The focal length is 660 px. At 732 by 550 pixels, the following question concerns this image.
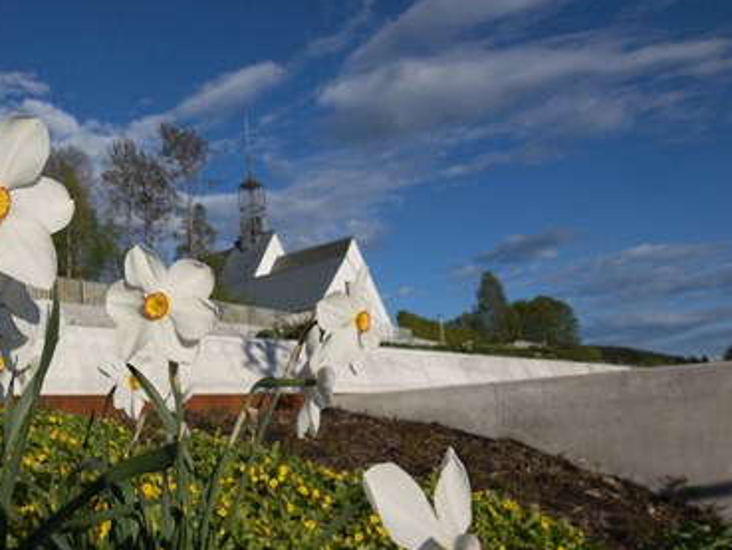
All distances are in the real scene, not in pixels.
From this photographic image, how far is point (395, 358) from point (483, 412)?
8.60 feet

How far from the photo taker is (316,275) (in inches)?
1185

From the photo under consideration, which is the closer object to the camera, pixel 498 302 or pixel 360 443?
pixel 360 443

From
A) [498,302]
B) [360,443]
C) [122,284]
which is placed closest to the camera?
[122,284]

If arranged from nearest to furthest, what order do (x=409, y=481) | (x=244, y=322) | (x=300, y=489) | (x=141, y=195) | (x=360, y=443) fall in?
(x=409, y=481) < (x=300, y=489) < (x=360, y=443) < (x=244, y=322) < (x=141, y=195)

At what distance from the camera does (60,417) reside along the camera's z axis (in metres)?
4.16

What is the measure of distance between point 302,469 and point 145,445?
89 cm

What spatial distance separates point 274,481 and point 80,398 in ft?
10.7

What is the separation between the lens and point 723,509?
5.48m

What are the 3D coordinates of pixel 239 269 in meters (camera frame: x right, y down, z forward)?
(-7.10, -0.32, 35.64)

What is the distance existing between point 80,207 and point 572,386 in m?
22.0

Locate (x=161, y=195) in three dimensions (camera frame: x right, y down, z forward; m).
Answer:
(-8.76, -3.37, 27.10)

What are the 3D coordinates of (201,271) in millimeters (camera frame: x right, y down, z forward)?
(-356, -8, 1376)

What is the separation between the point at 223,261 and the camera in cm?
3462

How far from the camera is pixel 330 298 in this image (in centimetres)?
157

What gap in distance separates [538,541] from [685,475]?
316 centimetres

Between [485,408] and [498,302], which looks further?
[498,302]

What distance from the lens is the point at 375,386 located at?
8742mm

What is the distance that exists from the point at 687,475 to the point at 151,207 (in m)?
24.6

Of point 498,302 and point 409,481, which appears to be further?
point 498,302

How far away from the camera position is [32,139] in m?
0.79

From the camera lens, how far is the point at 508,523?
343 centimetres

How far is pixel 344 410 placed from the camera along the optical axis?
7113mm
